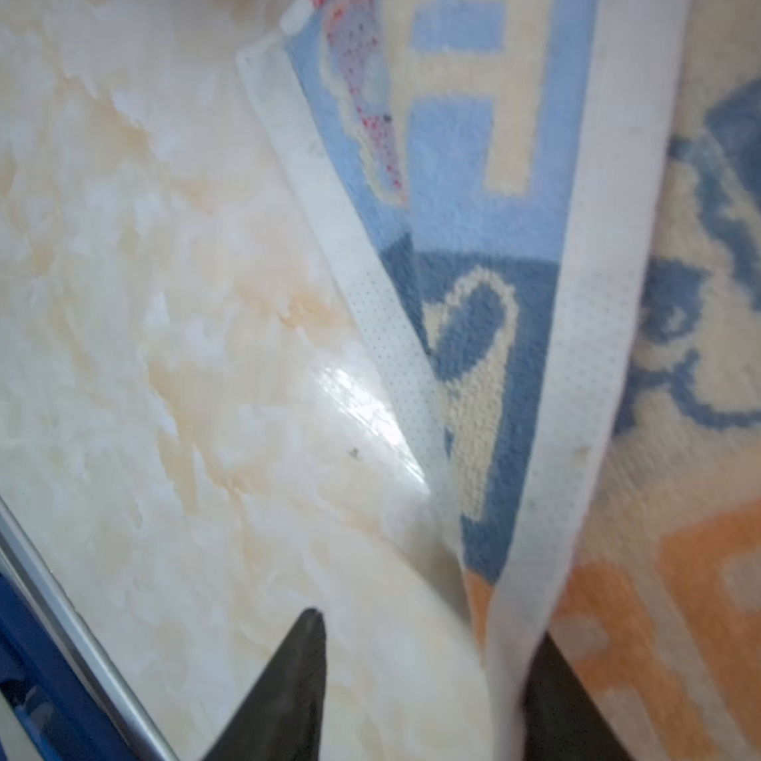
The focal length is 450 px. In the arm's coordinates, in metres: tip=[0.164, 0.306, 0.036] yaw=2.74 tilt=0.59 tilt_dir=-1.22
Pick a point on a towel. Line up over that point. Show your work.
Towel: pixel (706, 314)
Going straight down, the gripper lands at: (445, 581)
Offset right in the image ~ 0.054 m
Offset up in the image ~ 0.062 m
Image right, in the arm's axes = (cos(yaw), sin(yaw)) = (cos(2.74), sin(2.74)) = (-0.920, 0.391)
Image up, in the arm's axes = (-sin(yaw), cos(yaw)) = (-0.391, -0.920)
Move = offset right * image right + offset up * image up = 0.054 * (-0.920, 0.391) + 0.062 * (-0.391, -0.920) = (-0.074, -0.036) m
Target = tip + move = (0.164, 0.306) + (-0.074, -0.036) = (0.090, 0.270) m
Distance to move = sqrt((-0.074)**2 + (-0.036)**2) = 0.082 m
Lined up already (within 0.02 m)? 0.082 >= 0.02, so no
